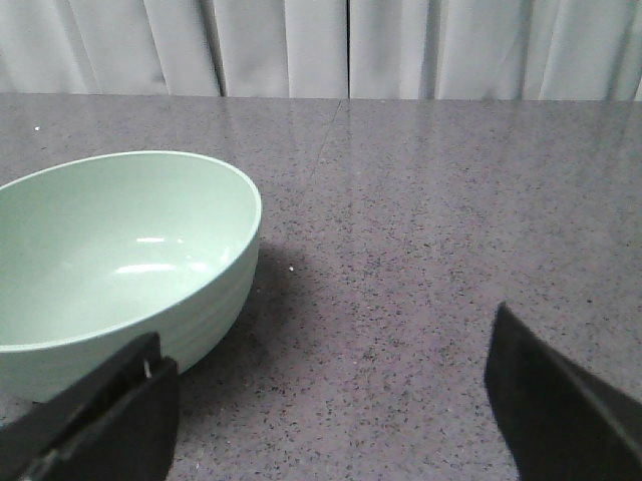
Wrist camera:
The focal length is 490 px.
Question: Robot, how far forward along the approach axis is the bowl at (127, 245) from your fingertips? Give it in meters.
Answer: around 0.261 m

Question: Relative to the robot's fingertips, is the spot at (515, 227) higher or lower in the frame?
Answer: higher

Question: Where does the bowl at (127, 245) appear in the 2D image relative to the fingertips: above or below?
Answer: above

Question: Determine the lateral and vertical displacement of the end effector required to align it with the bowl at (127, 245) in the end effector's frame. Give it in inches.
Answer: left 6.1 in / down 3.1 in

